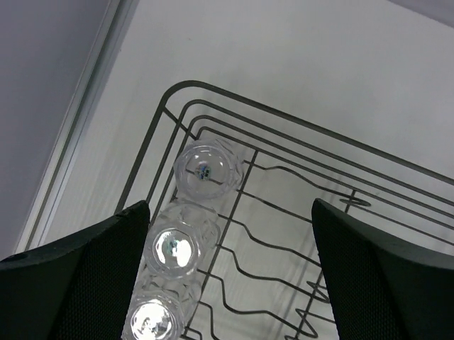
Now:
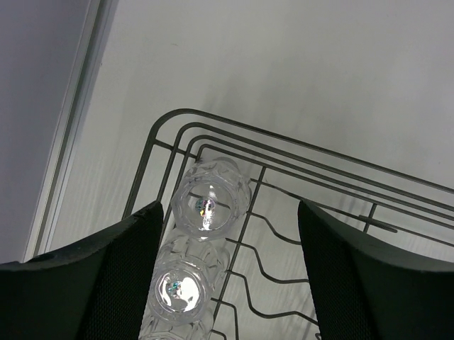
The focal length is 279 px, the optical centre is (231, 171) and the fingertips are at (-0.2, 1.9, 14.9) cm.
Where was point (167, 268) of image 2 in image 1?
[165, 228]
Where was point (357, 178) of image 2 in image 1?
[345, 160]
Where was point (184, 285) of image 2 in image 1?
[179, 245]
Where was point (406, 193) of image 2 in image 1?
[396, 180]
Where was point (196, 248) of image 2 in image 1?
[192, 214]
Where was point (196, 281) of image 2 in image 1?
[190, 241]
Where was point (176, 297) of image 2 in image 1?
[171, 254]
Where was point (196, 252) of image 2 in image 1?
[193, 217]
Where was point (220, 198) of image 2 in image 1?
[217, 167]
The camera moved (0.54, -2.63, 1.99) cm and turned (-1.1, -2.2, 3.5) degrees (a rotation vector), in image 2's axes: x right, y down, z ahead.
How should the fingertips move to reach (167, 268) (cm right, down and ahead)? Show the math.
Same point in image 1: (165, 228)
Lens distortion: small
Corrected for the turn = (165, 228) rotated by (1.1, 2.2, -3.5) degrees = (180, 226)
Disparity in y = 226 − 268 = -42 px
Pixels from centre = 226 − 171 = 55 px
Depth = (focal length × move down − pixels from centre × move ahead) ÷ disparity = (279 × (-2.63) − 55 × 1.99) ÷ (-42) = (-733.77 − 109.45) ÷ (-42) = -843.22 ÷ (-42) = 20.1 cm
Right of the camera = (x − centre x) × depth ÷ focal length = (167 − 231) × 20.1 ÷ 279 = -4.6 cm
Down from the camera = (y − centre y) × depth ÷ focal length = (268 − 171) × 20.1 ÷ 279 = 7.0 cm
Offset = (right, down, depth) − fingertips = (-4.6, 7.0, 20.1) − (-0.2, 1.9, 14.9) = (-4.4, 5.1, 5.2) cm
Would closing now pinch that exact spot? no
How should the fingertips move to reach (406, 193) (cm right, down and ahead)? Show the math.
Same point in image 1: (396, 180)
Lens distortion: small
Corrected for the turn = (396, 180) rotated by (1.1, 2.2, -3.5) degrees = (411, 164)
Disparity in y = 164 − 193 = -29 px
Pixels from centre = 164 − 171 = -7 px
Depth = (focal length × move down − pixels from centre × move ahead) ÷ disparity = (279 × (-2.63) − (-7) × 1.99) ÷ (-29) = (-733.77 − (-13.93)) ÷ (-29) = -719.84 ÷ (-29) = 24.8 cm
Right of the camera ≈ 15.8 cm
Down from the camera ≈ 2.0 cm
Offset = (right, down, depth) − fingertips = (15.8, 2.0, 24.8) − (-0.2, 1.9, 14.9) = (16.0, 0.1, 9.9) cm
Would closing now pinch that exact spot? no
